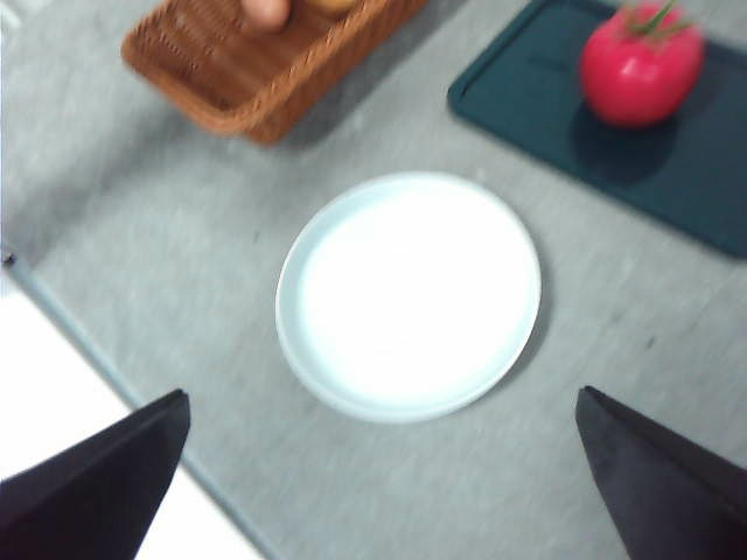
How far is the plate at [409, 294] in front of your fingers, counting only the direction they point?
(a) 6.5 in
(b) 9.6 in

b

Is the gripper lined up with the plate to within 2 in?
(a) No
(b) Yes

a

To get my fingers lined up with the tomato, which way and how far do I move sideways?
(a) right by 6.6 in
(b) left by 6.6 in

a

For the gripper to line up with the tomato, what vertical move in the gripper's own frame is needed?
(a) up by 3.0 in
(b) down by 3.0 in

a

Left or right: which way must the jaws travel to line up with the tray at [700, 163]?
(a) left
(b) right

b

